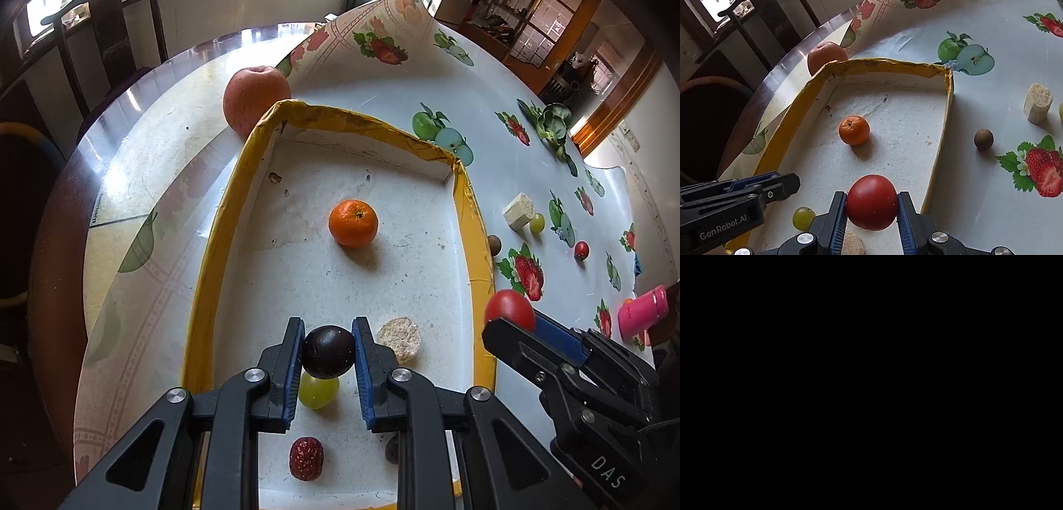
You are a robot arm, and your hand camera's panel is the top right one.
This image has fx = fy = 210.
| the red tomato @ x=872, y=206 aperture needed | 2.8 cm. |
